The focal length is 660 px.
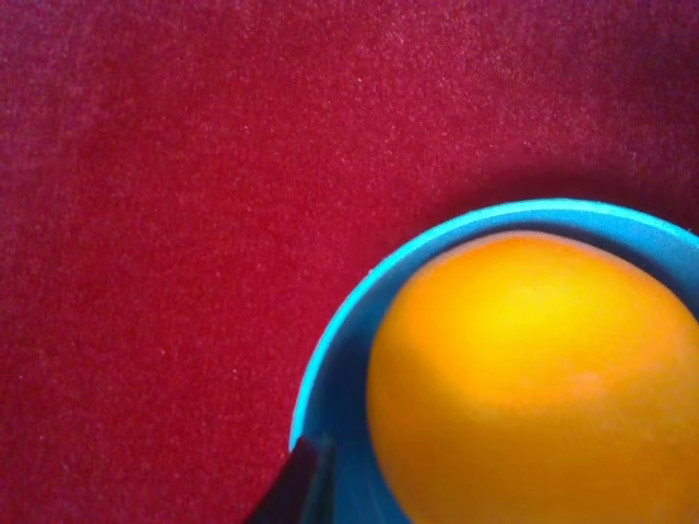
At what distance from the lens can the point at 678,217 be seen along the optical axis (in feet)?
0.671

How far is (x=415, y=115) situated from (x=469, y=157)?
0.072 ft

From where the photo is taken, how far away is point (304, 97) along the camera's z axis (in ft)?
0.707

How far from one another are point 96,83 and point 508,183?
13.6 centimetres

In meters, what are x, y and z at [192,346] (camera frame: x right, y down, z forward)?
(-0.048, 0.026, 0.203)

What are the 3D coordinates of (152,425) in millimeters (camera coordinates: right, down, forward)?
(-59, 49, 200)

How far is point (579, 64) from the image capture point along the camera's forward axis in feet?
0.698

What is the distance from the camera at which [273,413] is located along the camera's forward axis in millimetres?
199

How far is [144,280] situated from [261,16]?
0.306ft

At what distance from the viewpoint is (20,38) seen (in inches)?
8.69

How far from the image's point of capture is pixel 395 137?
21.1 centimetres

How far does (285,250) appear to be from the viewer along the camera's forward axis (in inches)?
8.15

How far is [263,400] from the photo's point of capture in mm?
200

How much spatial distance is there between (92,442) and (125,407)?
14mm

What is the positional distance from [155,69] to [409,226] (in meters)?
0.097

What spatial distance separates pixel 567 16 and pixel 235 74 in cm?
10.9

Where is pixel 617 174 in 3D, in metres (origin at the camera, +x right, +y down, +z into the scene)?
(0.083, -0.027, 0.207)

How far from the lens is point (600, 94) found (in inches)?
8.30
